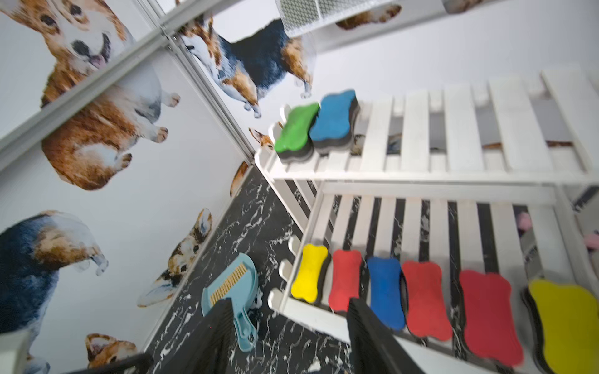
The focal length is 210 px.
Question: Is the blue eraser at x=383, y=268 at a distance of less than 12 centimeters from the tips of the gripper fingers? (Y/N)
Answer: N.

Question: Is the red eraser at x=427, y=314 positioned less than 10 centimeters from the arm's fingertips? (Y/N)
Answer: N.

